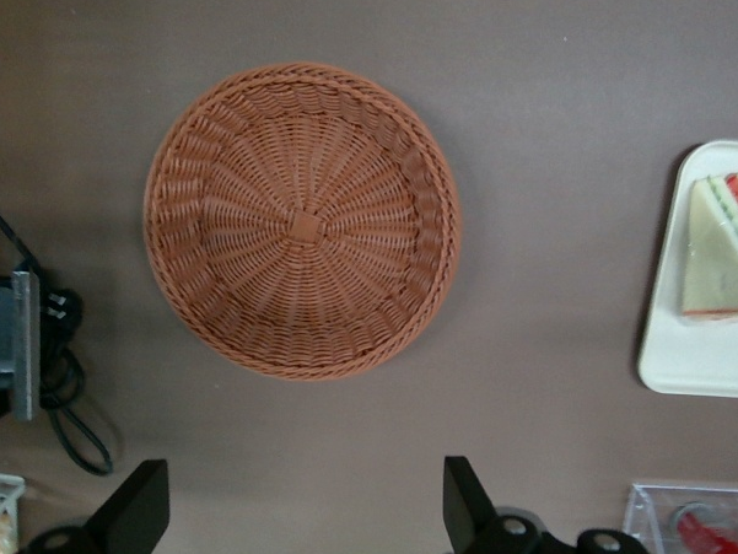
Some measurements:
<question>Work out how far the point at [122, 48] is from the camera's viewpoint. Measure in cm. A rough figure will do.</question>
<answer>From the lens, the point at [122, 48] is about 46 centimeters away.</answer>
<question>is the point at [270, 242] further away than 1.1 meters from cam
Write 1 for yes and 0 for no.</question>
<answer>0</answer>
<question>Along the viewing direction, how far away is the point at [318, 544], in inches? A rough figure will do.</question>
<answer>Looking through the camera, the point at [318, 544] is about 23 inches away.</answer>
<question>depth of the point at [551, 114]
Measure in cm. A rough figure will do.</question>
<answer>The camera is separated from the point at [551, 114] by 45 centimeters.</answer>
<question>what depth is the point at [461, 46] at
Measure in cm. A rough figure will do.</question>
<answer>From the viewpoint of this photo, the point at [461, 46] is 44 centimeters away.</answer>
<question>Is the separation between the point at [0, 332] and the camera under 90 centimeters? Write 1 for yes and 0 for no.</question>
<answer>1</answer>
